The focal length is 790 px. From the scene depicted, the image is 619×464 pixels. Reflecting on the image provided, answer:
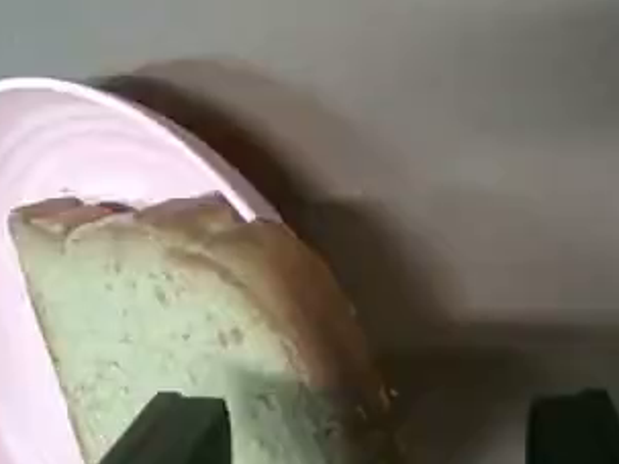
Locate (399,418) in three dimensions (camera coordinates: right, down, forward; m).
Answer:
(0.025, 0.051, 0.222)

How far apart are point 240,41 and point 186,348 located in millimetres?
81

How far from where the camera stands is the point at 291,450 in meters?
0.176

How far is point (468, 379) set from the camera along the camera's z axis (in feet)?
0.670

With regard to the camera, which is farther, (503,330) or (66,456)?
(66,456)

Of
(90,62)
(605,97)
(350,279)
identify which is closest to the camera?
(605,97)

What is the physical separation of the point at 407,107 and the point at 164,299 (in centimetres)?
7.4

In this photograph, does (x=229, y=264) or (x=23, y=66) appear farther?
(x=23, y=66)

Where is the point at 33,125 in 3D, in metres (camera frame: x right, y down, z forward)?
(-0.081, -0.032, 0.248)

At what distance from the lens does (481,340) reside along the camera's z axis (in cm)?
19.8

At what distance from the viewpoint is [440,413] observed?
0.213m

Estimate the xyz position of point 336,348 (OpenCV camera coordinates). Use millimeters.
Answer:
(6, 24, 167)

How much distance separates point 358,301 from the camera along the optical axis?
21.8 cm

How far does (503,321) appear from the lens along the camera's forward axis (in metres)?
0.192

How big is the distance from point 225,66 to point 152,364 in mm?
81

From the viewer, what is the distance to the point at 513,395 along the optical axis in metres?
0.197

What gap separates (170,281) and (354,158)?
0.054 meters

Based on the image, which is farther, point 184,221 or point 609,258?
point 184,221

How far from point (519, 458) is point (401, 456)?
0.148ft

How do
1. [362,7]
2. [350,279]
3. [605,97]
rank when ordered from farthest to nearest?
[350,279], [362,7], [605,97]

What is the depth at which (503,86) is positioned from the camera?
0.173m

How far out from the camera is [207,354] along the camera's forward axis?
19.0cm

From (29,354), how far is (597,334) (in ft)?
0.685
